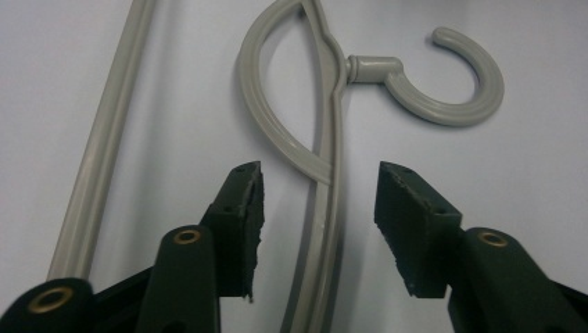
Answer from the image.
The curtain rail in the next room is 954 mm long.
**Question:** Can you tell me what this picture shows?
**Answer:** A grey plastic hanger with a curved hook lies on a pale surface, with two dark gripper fingers on either side of its lower part.

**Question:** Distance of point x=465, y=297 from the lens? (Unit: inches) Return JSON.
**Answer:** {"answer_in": 2.4}

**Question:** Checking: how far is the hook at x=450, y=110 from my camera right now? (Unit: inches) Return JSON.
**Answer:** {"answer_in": 5.8}

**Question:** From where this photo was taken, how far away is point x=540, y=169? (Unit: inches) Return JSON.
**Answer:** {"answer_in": 5.4}

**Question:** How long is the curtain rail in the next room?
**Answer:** The curtain rail in the next room is 954 mm long.

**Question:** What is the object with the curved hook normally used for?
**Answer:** It looks like a clothes hanger, which is normally used for hanging up clothes.

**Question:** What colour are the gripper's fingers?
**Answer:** Black or very dark green

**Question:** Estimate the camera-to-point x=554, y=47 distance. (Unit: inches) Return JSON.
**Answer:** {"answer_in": 7.0}

